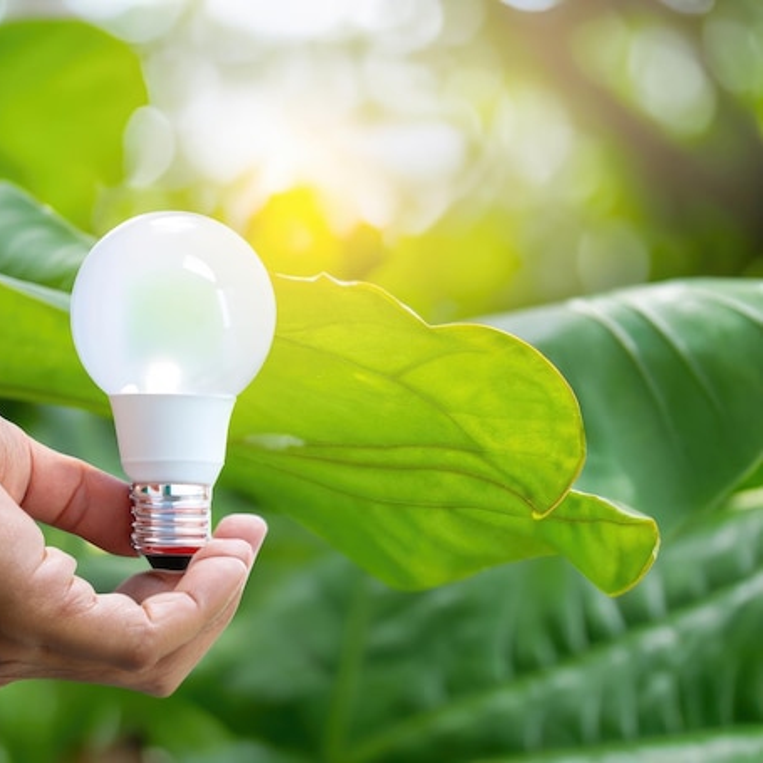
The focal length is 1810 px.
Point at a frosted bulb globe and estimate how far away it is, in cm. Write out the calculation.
Location: (171, 359)
Edges: (171, 212), (171, 564)
Span in the image = 564 - 212 = 352 px
Actual span: about 10.8 cm
Depth = focal length * actual span / span in the image = 1810 * 10.8 / 352 = 55.5 cm
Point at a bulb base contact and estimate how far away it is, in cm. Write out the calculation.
Location: (170, 522)
Edges: (156, 569), (183, 485)
Span in the image = sqrt((183 - 156)^2 + (569 - 485)^2) = 88 px
Actual span: about 2.7 cm
Depth = focal length * actual span / span in the image = 1810 * 2.7 / 88 = 55.5 cm
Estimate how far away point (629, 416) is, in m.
0.72
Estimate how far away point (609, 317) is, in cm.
75.4
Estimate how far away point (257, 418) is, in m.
0.65
